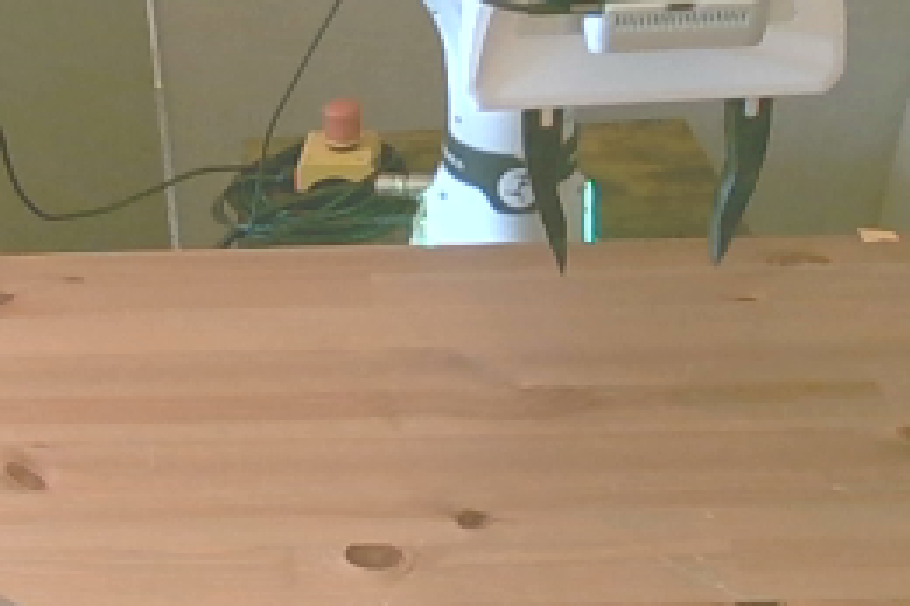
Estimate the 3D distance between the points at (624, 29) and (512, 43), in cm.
5.6
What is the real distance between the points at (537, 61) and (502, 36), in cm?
2.2
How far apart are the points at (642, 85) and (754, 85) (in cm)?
5.7
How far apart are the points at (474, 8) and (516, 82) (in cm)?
4.6
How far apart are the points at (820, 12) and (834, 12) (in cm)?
0.7
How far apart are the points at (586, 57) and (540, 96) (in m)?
0.03
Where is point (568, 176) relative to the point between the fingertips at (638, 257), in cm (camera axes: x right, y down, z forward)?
-4.5, -4.1, -3.2
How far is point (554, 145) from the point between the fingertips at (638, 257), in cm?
8.8
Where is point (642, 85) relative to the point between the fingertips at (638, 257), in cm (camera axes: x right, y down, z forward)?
-1.3, -8.4, -6.2
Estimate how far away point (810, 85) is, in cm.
70.2
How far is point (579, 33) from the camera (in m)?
0.69
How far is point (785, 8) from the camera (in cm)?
68.7
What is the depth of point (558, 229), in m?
0.75
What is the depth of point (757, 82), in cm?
70.1
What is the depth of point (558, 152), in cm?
72.7
